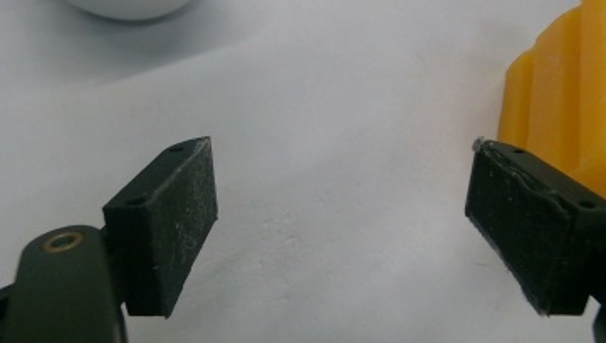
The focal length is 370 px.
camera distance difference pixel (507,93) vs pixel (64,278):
144mm
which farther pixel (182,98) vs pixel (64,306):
Pixel (182,98)
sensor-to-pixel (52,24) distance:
189mm
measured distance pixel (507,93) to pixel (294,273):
161mm
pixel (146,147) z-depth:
168mm
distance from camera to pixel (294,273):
152mm
